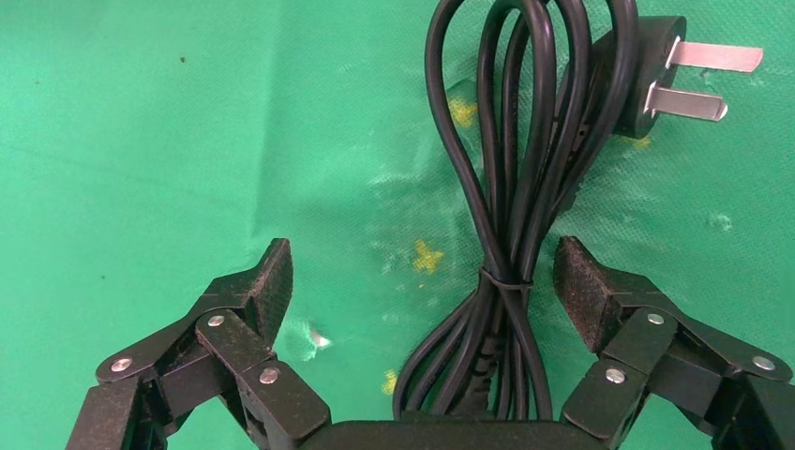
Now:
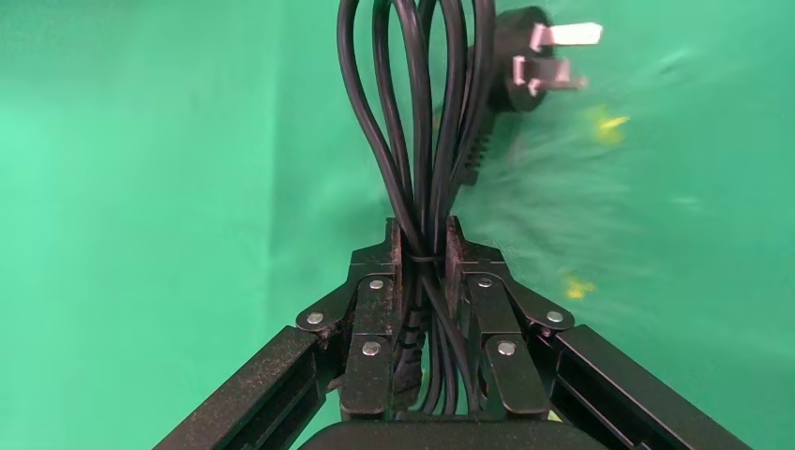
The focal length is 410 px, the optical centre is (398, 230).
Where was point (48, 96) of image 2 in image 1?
[45, 26]
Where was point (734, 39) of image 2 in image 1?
out of view
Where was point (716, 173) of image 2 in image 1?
out of view
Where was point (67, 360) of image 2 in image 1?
[56, 317]
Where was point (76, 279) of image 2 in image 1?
[68, 233]
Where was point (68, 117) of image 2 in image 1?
[66, 52]
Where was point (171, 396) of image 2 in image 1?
hidden
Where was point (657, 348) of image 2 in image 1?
hidden
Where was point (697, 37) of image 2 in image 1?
out of view
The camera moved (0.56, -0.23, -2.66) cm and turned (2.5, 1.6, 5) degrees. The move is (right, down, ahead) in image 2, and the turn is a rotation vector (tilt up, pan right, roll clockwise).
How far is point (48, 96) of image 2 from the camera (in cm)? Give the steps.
In image 1: (45, 26)
Lens distortion: small
Corrected for the turn = (45, 26) rotated by (-2.5, -1.6, -5) degrees = (16, 75)
Shift in x = 16 − 48 = -32 px
Pixels from centre = 16 − 398 = -382 px
Depth = (focal length × move right − pixels from centre × move ahead) / shift = (410 × 0.56 − (-382) × (-2.66)) / (-32) = (229.6 − 1016.12) / (-32) = -786.52 / (-32) = 24.6 cm
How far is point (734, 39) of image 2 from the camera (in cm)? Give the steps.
In image 1: out of view, so can't triangulate
Estimated depth ≈ 15.2 cm
